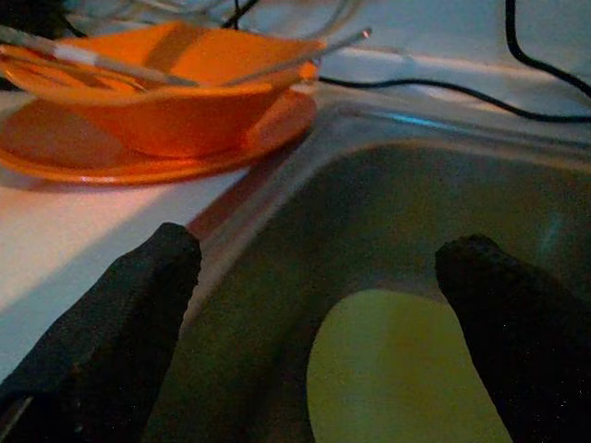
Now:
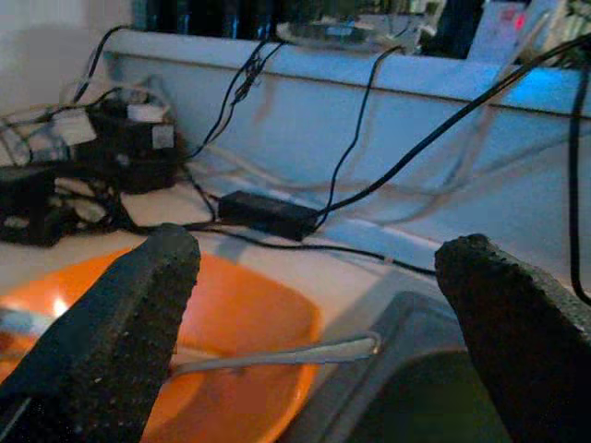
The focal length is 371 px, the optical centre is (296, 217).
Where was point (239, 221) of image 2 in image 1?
hidden
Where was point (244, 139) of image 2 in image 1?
out of view
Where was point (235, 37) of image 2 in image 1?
out of view
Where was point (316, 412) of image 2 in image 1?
[230, 207]
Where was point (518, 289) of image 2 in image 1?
on the gripper
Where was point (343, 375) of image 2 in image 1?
[262, 175]
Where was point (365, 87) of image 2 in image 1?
out of view
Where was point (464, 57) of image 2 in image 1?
out of view
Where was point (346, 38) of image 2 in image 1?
out of view
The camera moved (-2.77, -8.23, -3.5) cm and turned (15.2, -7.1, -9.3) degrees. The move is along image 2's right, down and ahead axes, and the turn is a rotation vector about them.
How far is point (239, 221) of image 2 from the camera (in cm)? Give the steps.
Same point in image 1: hidden, so can't triangulate
Estimated depth ≈ 48.7 cm
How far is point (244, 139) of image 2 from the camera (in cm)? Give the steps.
Same point in image 1: out of view, so can't triangulate
Estimated depth ≈ 53.5 cm
